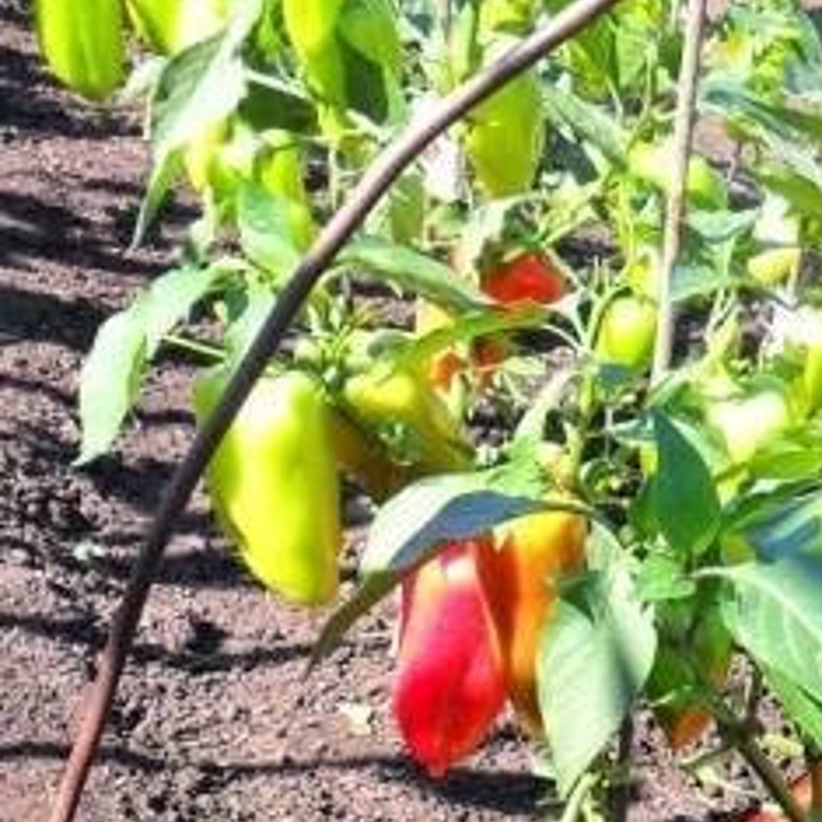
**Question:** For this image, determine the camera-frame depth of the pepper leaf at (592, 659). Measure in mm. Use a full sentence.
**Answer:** The camera sees the pepper leaf at (592, 659) at a depth of 1088 millimetres.

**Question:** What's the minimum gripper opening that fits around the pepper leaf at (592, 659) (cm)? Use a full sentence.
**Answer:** The span of the pepper leaf at (592, 659) from edge to edge is 3.8 centimetres.

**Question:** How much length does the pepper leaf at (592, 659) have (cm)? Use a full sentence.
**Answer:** Taking its longest dimension, the pepper leaf at (592, 659) measures about 8.8 centimetres.

